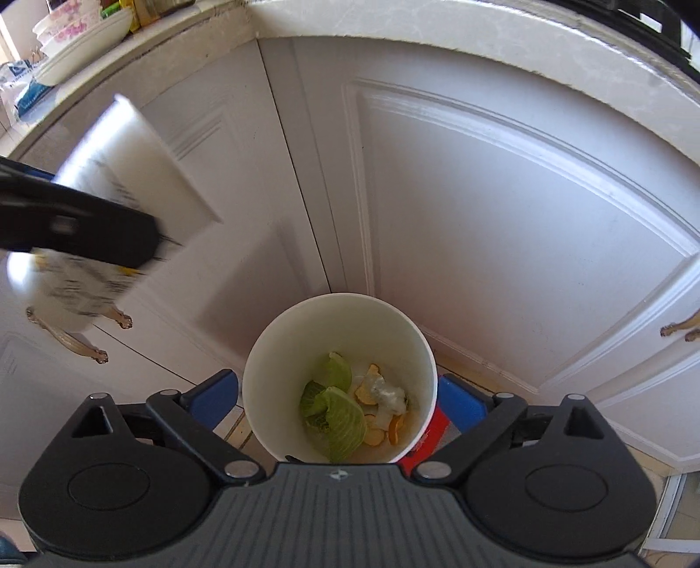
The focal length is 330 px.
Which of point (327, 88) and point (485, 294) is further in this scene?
point (485, 294)

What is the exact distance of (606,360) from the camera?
1.270 ft

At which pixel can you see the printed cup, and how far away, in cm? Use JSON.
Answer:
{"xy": [149, 174], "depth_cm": 8.7}

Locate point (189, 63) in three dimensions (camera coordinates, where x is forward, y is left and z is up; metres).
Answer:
(0.212, 0.135, 0.214)

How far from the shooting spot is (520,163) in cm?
26.6

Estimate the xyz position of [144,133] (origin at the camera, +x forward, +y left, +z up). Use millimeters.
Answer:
(82, 64, 55)

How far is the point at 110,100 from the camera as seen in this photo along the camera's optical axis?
172 millimetres

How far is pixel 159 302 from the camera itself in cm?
40.0

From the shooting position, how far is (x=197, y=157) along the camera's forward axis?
34.3cm

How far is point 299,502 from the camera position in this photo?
1.87 inches

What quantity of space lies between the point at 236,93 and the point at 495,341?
0.591m

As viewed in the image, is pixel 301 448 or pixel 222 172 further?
pixel 301 448

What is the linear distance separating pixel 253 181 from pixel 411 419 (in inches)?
17.99

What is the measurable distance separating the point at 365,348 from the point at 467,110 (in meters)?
0.414

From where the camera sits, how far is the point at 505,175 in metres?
0.291

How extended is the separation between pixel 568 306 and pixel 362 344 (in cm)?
33.8

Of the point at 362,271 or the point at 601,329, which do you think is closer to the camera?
the point at 601,329

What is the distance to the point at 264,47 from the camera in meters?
0.309
